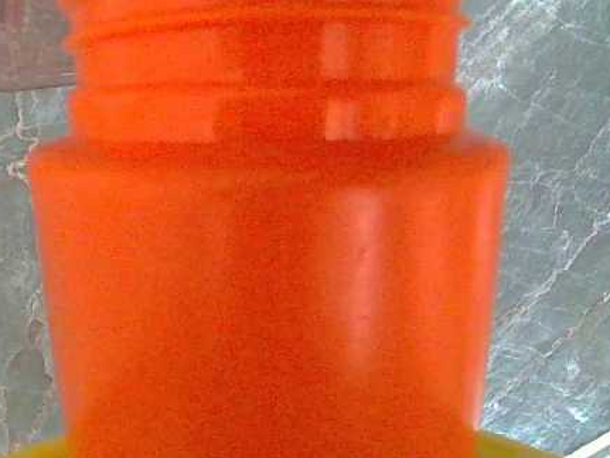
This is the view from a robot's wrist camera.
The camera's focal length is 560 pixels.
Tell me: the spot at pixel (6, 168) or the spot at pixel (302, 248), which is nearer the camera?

the spot at pixel (302, 248)

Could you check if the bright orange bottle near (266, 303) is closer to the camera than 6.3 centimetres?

yes

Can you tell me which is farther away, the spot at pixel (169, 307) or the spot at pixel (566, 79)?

the spot at pixel (566, 79)

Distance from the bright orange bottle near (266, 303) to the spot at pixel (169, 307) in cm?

about 1 centimetre

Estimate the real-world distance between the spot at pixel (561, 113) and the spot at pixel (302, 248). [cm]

about 13 centimetres

